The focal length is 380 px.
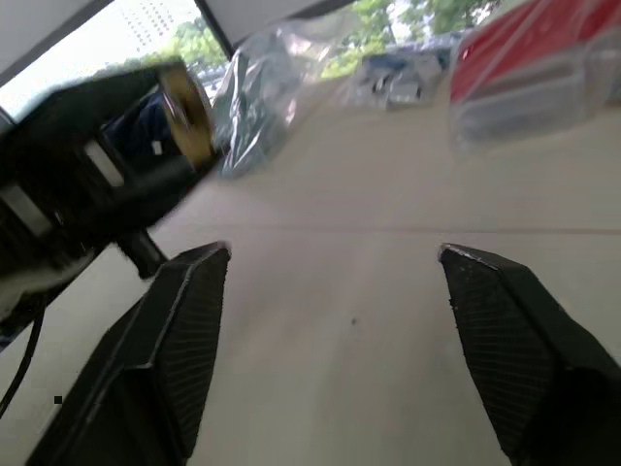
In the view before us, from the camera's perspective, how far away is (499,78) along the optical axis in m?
0.307

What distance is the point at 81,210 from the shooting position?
127 millimetres

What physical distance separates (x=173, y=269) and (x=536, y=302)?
6.8 centimetres

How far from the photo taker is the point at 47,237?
12.8cm

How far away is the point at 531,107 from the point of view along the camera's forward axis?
30.6 centimetres

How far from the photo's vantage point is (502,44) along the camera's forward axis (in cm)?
33.3

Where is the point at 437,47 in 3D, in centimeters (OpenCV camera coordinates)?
(16.4, -23.1, 47.3)

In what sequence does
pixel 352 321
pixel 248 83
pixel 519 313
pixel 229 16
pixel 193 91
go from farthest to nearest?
pixel 229 16 → pixel 248 83 → pixel 352 321 → pixel 193 91 → pixel 519 313

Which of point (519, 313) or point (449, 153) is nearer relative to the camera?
point (519, 313)

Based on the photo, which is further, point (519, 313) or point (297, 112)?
point (297, 112)

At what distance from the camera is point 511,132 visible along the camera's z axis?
1.047ft

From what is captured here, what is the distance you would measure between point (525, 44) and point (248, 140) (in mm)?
348

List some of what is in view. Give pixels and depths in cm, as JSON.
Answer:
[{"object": "padlock", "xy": [186, 112], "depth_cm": 10.9}]

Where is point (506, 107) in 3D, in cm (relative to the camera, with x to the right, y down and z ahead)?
(16.7, -10.4, 31.5)

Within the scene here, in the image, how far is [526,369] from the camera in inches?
2.49

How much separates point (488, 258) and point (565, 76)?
28.2cm

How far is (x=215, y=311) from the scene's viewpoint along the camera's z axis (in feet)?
0.283
